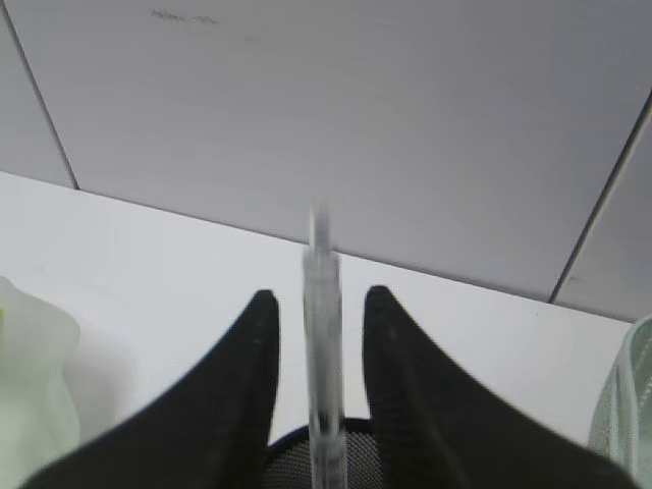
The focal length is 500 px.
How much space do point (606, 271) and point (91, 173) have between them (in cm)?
40.4

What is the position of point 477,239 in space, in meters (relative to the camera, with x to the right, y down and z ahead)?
(0.102, 0.009, 0.341)

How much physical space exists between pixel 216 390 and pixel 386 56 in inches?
9.57

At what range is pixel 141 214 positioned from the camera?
0.41m

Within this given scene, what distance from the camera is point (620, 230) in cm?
29.9

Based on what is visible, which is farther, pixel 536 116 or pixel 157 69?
pixel 157 69

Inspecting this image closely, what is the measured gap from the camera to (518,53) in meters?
0.26

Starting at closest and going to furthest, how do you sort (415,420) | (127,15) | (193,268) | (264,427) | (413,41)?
(415,420) → (264,427) → (413,41) → (127,15) → (193,268)

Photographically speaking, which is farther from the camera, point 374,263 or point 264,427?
point 374,263

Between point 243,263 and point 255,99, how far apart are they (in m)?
0.12

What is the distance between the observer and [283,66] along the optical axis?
0.31 metres

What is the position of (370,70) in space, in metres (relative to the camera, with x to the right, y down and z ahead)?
(0.024, -0.090, 0.291)

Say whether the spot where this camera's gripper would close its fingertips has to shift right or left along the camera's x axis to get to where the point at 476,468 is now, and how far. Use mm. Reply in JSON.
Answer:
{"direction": "right", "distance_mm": 18}

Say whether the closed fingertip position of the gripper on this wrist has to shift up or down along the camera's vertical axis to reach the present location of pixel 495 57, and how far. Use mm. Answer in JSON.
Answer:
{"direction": "up", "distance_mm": 113}

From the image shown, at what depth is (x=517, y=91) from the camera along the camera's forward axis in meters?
0.27

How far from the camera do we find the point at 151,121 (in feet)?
1.24

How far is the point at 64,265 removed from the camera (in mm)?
370

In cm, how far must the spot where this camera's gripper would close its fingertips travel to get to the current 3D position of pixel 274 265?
25.1

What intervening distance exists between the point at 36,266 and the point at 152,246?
83mm

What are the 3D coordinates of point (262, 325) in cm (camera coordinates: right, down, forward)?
(-1.3, 2.0, 9.8)

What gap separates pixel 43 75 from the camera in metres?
0.38

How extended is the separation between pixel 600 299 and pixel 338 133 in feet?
0.67

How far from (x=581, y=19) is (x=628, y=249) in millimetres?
144

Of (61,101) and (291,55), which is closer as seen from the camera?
(291,55)

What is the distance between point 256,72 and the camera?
1.043 ft

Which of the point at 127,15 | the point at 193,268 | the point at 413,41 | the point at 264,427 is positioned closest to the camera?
the point at 264,427

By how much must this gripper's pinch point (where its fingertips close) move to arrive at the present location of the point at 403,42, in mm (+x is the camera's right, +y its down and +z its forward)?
(42, -126, 152)
